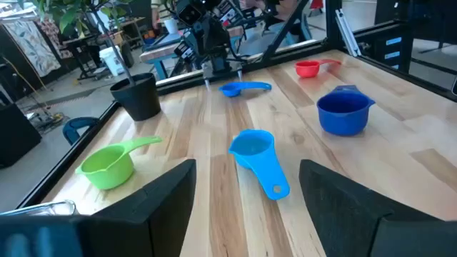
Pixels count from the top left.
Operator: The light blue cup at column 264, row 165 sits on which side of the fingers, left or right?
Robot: right
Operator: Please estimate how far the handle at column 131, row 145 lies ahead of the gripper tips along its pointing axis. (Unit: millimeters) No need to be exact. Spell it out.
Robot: two hundred seventy-seven millimetres
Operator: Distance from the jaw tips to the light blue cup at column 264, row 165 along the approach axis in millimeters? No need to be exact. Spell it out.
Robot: one hundred seventy-six millimetres
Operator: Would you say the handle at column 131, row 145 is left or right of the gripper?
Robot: left
